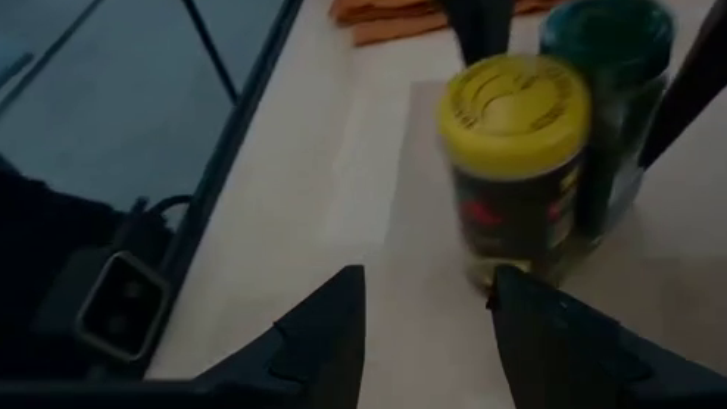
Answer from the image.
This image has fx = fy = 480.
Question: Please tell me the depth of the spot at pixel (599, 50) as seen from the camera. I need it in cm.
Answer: around 15.8cm

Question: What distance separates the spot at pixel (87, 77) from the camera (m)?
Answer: around 2.054m

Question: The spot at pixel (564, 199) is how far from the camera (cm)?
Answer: around 16.5cm

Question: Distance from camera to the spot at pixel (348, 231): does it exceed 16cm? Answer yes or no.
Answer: yes

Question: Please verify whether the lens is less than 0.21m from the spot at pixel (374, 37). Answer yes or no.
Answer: no

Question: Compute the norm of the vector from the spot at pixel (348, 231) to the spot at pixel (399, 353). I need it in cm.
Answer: around 7.9cm

